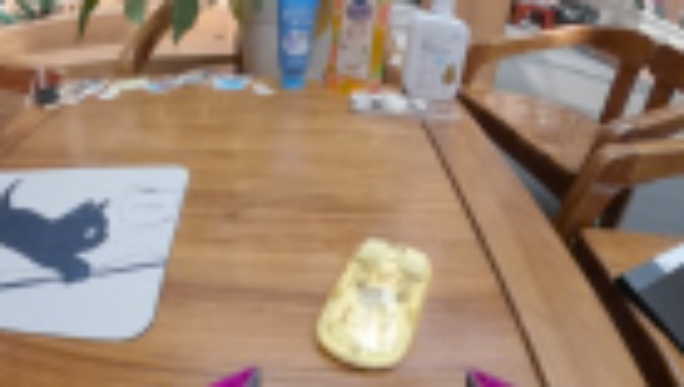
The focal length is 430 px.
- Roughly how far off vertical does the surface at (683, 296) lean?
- 85 deg
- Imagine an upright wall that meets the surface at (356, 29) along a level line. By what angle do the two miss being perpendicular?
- 89 deg
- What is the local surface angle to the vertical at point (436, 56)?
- 2 deg
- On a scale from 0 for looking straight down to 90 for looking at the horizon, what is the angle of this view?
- 59 deg
